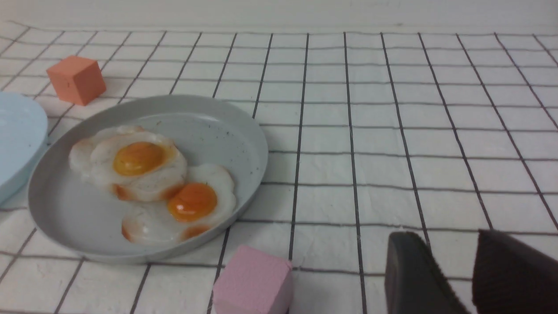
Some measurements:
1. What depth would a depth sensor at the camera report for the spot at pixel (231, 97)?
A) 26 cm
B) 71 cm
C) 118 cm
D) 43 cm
D
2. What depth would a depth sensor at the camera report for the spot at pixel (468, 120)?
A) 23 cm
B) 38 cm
B
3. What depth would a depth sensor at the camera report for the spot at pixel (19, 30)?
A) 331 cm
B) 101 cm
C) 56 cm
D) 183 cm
C
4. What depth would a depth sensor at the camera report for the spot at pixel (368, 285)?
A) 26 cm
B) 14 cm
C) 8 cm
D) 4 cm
A
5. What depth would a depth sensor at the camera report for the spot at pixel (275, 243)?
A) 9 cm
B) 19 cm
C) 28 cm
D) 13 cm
C
